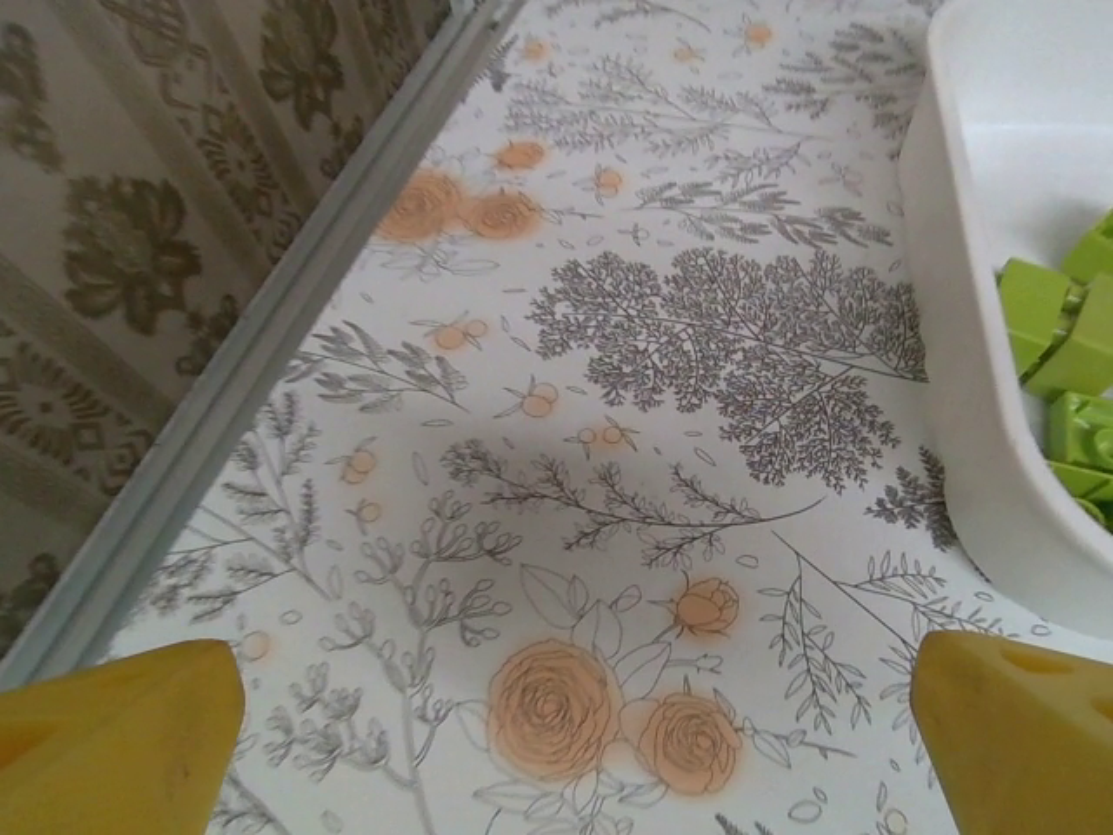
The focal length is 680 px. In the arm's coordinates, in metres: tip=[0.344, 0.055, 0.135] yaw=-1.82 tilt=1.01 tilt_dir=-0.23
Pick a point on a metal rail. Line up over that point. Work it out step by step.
Metal rail: pixel (261, 348)
Going straight down, the gripper lands at: (595, 755)
Error right in the image ~ -0.138 m
Error up in the image ~ 0.160 m
Image right, in the arm's axes = (cos(yaw), sin(yaw)) = (cos(-1.82), sin(-1.82)) = (-0.247, -0.969)
Image up, in the arm's axes = (-sin(yaw), cos(yaw)) = (0.969, -0.247)
Move = error right * image right + error up * image up = -0.138 * (-0.247, -0.969) + 0.160 * (0.969, -0.247) = (0.189, 0.094) m
Target = tip + move = (0.344, 0.055) + (0.189, 0.094) = (0.533, 0.149) m
Distance to move = sqrt(0.189**2 + 0.094**2) = 0.211 m
Lined up before the move (within 0.02 m)? 0.211 >= 0.02, so no
